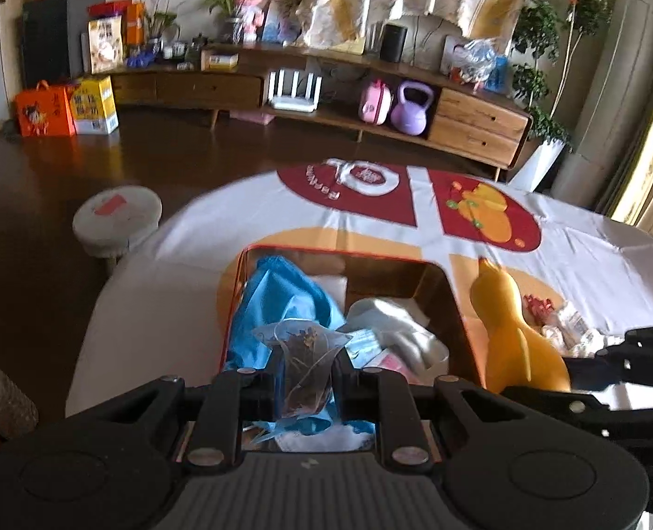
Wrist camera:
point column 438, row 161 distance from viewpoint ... 175 centimeters
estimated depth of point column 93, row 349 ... 25 centimeters
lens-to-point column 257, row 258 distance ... 29 centimeters
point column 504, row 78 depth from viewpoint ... 158 centimeters
